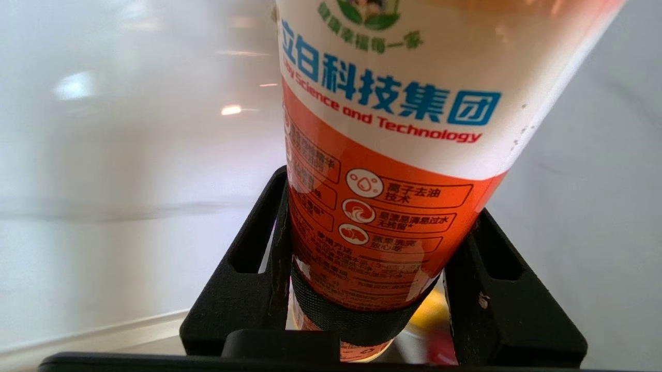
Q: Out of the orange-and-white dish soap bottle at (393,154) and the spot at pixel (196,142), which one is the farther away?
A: The spot at pixel (196,142).
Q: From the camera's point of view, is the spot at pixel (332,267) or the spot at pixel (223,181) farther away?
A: The spot at pixel (223,181).
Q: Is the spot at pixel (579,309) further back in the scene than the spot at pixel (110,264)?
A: Yep.
